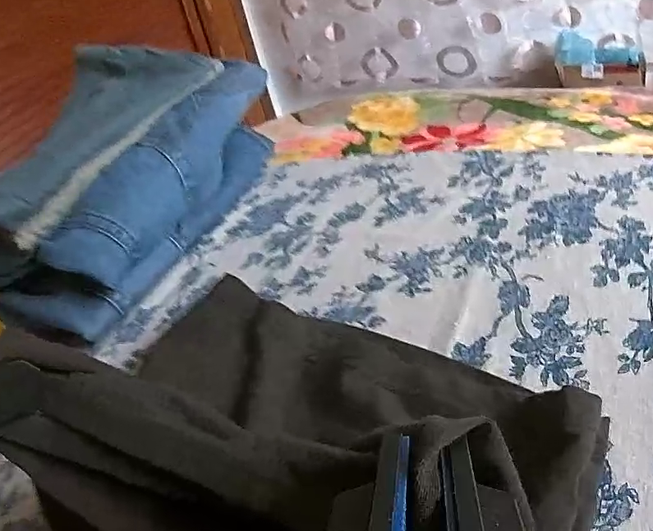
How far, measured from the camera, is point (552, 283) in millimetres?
251

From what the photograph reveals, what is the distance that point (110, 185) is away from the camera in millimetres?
336

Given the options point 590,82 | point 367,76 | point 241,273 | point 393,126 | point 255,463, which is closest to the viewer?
point 255,463

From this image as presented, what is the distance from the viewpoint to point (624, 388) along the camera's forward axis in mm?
186

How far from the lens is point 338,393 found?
0.655 feet

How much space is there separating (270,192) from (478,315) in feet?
0.736

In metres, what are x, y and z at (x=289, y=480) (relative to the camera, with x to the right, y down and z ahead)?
(-0.012, 0.061, 0.141)

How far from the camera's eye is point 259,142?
0.421m

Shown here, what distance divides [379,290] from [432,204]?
9.0cm

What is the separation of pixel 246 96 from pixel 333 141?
755mm

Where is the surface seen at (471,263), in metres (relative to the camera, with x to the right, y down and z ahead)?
(0.080, -0.002, 0.284)

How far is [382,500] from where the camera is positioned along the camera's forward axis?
9.0cm

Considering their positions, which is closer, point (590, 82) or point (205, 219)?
point (205, 219)

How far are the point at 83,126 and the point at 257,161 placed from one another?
0.149m

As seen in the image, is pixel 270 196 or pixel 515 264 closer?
pixel 515 264

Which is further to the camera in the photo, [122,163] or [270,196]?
[270,196]

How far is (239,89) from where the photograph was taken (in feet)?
1.390

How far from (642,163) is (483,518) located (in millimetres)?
339

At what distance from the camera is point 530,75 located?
6.079 feet

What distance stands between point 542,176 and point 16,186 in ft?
1.232

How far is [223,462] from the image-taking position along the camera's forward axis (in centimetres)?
14.9

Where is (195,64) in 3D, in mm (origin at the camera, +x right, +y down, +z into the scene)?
(-121, -179, 432)

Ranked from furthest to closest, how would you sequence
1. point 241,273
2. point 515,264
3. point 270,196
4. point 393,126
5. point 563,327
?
1. point 393,126
2. point 270,196
3. point 241,273
4. point 515,264
5. point 563,327
